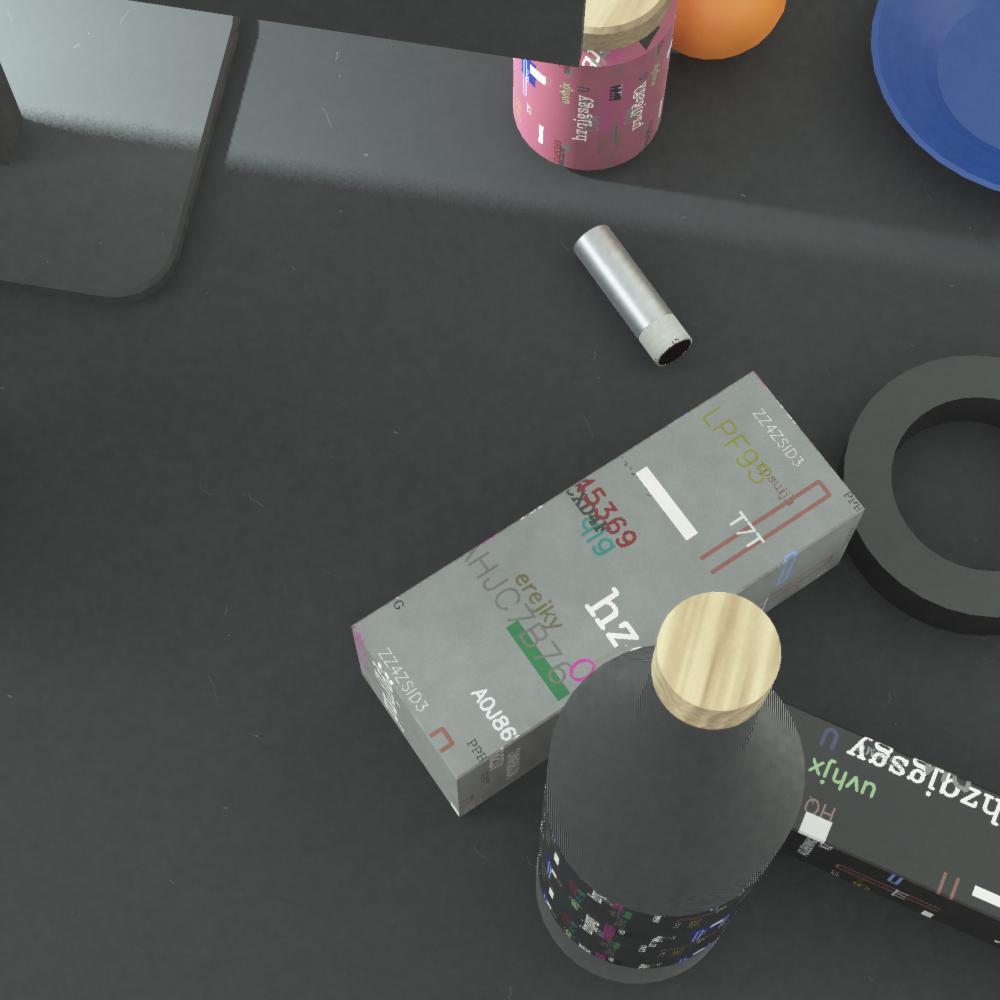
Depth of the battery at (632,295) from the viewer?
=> about 81.9 cm
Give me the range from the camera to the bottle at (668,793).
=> about 52.5 cm
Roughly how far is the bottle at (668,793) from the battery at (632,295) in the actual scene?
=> about 33.8 cm
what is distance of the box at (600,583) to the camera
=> about 72.3 cm
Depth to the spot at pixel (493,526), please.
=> about 79.9 cm
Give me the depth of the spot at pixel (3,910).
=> about 74.0 cm
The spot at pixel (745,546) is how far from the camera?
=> about 72.8 cm
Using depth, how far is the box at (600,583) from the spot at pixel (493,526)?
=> about 8.8 cm
